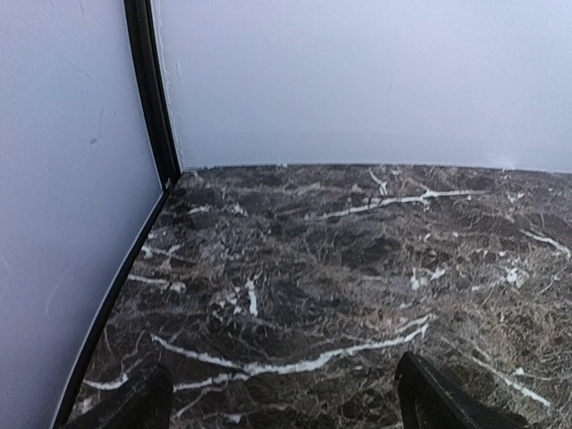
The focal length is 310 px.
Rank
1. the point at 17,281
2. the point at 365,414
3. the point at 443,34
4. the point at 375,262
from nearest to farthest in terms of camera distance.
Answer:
the point at 365,414 < the point at 17,281 < the point at 375,262 < the point at 443,34

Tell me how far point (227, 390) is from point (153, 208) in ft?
1.335

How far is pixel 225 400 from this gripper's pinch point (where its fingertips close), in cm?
2.4

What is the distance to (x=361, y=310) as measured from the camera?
0.241 m

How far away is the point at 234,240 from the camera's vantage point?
321 millimetres

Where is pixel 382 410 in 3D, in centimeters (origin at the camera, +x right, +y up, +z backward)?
(6.9, -13.0, -16.9)

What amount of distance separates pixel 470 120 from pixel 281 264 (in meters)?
0.403

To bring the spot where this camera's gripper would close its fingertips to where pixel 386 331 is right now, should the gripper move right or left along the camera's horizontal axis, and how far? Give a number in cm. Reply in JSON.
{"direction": "right", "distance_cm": 8.3}

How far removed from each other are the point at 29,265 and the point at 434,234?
40.1cm

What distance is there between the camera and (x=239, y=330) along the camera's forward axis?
0.232 meters

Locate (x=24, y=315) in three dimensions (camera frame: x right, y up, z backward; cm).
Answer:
(-20.7, -8.2, -18.1)

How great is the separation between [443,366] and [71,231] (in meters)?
0.353

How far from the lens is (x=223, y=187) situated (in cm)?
41.4

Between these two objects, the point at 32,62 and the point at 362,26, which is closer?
the point at 32,62

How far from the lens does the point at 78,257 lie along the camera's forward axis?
0.870 ft

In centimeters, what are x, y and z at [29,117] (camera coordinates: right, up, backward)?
(-21.8, 8.6, -19.8)

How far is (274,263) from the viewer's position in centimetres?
29.2

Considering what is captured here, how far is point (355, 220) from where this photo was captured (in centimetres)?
34.0

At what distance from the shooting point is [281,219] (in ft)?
1.144

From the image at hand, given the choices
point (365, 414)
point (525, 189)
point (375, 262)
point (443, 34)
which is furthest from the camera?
point (525, 189)

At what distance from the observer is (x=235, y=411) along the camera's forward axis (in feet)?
0.574

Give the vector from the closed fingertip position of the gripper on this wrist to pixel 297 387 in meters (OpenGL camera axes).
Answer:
(0.010, -0.065, -0.098)

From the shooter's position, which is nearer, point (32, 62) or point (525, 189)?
point (32, 62)

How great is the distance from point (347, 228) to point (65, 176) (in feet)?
0.989

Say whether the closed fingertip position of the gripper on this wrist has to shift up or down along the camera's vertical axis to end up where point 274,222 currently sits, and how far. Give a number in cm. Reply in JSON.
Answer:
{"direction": "up", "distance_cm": 4.7}

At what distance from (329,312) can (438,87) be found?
1.250 feet
